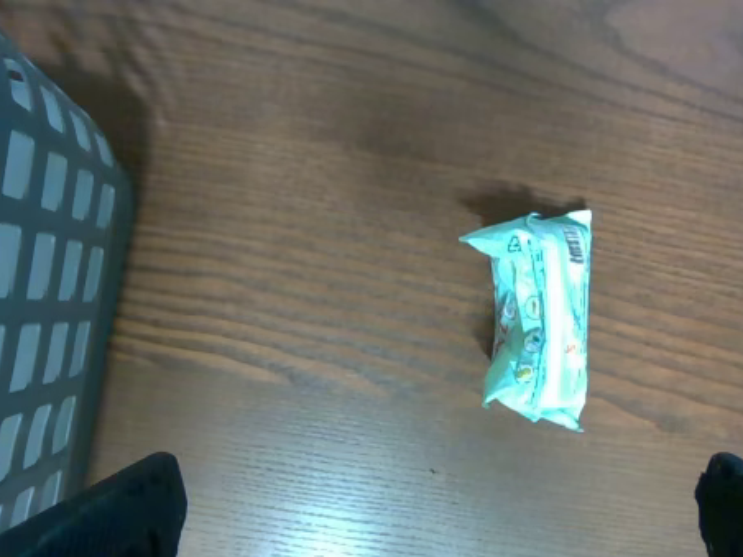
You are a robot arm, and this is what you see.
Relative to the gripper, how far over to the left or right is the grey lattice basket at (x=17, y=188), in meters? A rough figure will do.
0.15 left
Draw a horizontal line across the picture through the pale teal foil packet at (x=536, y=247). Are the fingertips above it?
no
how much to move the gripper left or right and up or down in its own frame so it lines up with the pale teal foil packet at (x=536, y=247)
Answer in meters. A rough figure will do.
0.05 right / 0.03 down
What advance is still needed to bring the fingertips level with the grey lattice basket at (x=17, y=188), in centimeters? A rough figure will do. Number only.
11
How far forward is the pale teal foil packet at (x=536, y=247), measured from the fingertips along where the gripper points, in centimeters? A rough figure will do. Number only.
20
